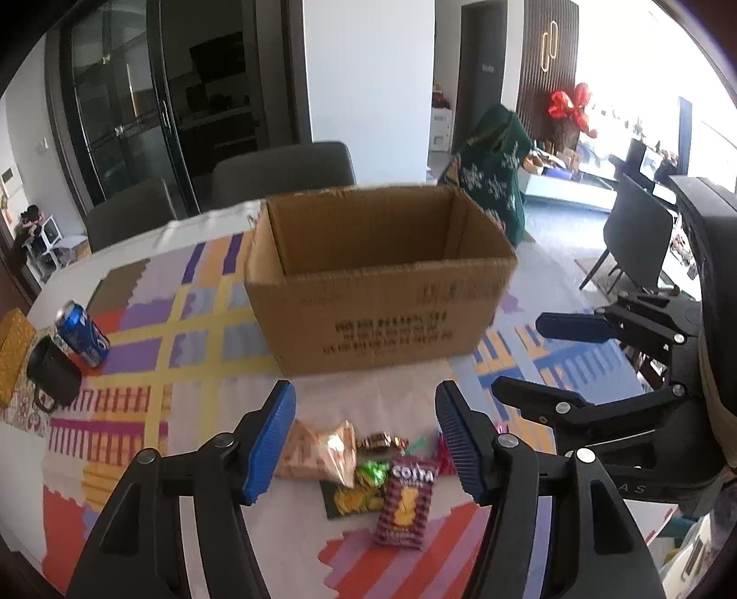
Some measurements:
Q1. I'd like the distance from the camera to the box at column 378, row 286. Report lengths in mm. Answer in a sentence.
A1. In camera coordinates, the box at column 378, row 286 has a depth of 215 millimetres.

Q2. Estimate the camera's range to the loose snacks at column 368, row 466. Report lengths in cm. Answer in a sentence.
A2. The loose snacks at column 368, row 466 appears at a camera distance of 22.0 centimetres.

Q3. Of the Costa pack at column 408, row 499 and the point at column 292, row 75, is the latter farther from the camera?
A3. yes

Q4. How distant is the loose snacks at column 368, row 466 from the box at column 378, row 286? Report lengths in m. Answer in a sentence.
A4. distance from the box at column 378, row 286 to the loose snacks at column 368, row 466 is roughly 0.153 metres

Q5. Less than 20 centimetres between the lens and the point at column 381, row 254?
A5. no

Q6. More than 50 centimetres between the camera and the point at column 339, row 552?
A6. no

